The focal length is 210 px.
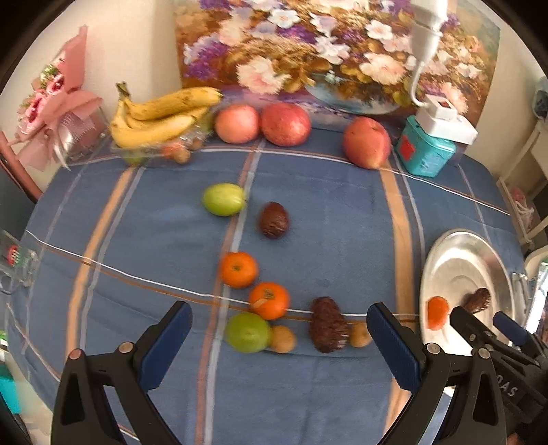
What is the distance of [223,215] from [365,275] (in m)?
0.17

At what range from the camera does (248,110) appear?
27.2 centimetres

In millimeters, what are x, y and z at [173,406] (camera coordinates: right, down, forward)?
(-107, 171, 146)

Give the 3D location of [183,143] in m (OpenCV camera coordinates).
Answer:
(-0.132, -0.135, 0.253)

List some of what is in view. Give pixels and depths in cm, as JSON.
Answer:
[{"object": "dark brown fruit", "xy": [273, 219], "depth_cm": 21.7}, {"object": "green fruit", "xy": [247, 332], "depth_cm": 15.0}, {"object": "brown scaly fruit", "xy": [326, 323], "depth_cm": 17.0}]

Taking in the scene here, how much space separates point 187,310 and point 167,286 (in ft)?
0.43

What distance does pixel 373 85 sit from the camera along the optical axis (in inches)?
9.62

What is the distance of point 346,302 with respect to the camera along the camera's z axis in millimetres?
201

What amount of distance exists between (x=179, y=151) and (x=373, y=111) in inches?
12.74

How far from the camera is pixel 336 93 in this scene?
0.27m

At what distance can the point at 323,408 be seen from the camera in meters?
0.15

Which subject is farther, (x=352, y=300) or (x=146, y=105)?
(x=146, y=105)

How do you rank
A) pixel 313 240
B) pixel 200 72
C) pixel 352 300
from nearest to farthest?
pixel 352 300 < pixel 313 240 < pixel 200 72

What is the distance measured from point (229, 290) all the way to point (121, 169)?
311 millimetres

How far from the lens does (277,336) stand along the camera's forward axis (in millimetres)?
171

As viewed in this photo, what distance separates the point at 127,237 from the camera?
0.23 meters

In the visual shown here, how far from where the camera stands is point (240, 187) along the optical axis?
0.773 ft

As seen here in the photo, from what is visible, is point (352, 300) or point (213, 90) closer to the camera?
point (352, 300)
